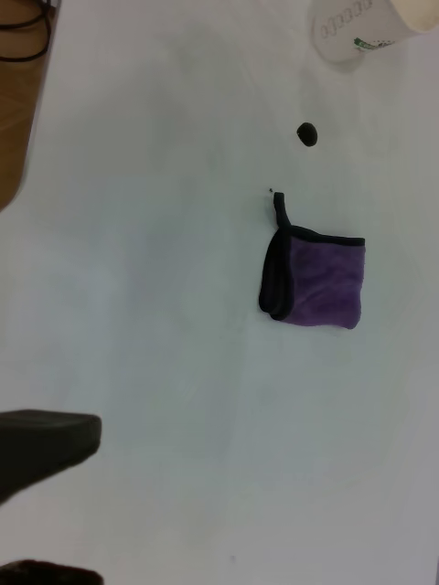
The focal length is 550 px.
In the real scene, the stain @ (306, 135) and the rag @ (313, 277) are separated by 16 centimeters, point to point.
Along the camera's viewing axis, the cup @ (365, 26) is 55 centimeters out.
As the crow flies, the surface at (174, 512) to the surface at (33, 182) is 32 centimeters.
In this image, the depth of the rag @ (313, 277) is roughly 58 centimeters.
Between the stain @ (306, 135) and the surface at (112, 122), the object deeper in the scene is the stain @ (306, 135).
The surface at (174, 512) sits 51 centimeters from the camera.
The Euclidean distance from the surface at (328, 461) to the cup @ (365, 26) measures 45 centimeters.
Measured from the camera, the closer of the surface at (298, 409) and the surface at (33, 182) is the surface at (33, 182).
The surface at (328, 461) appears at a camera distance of 61 centimeters.
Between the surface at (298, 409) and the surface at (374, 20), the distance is 39 centimeters.
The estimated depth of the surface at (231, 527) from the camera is 54 centimeters.
